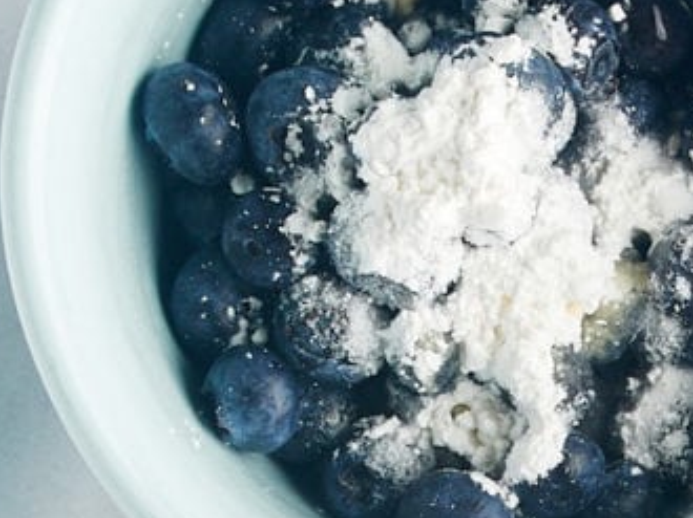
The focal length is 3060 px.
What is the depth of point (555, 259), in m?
0.430
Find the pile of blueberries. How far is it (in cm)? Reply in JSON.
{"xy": [637, 49], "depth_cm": 44.5}
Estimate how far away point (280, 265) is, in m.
0.433
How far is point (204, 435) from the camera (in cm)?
43.9
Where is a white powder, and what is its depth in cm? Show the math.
Pixel: (492, 244)
Edges: (416, 34), (547, 470)
Apparent size = √((547 − 416)² + (470 − 34)²) = 455 px
Real size ≈ 6.4 cm
Distance = focal length × real size / apparent size = 3060 × 6.4 / 455 = 43.0 cm
